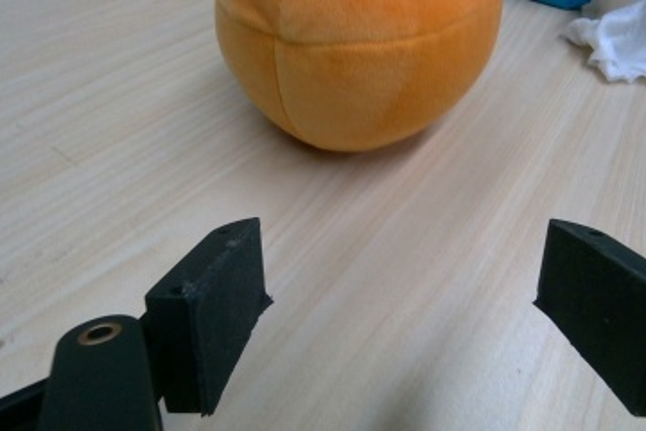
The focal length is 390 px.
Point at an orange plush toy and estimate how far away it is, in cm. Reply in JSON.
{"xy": [352, 67], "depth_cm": 13.8}
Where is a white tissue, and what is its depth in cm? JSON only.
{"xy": [637, 38], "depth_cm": 28.7}
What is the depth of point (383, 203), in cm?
18.9
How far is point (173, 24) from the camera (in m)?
0.263
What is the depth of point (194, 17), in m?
0.272
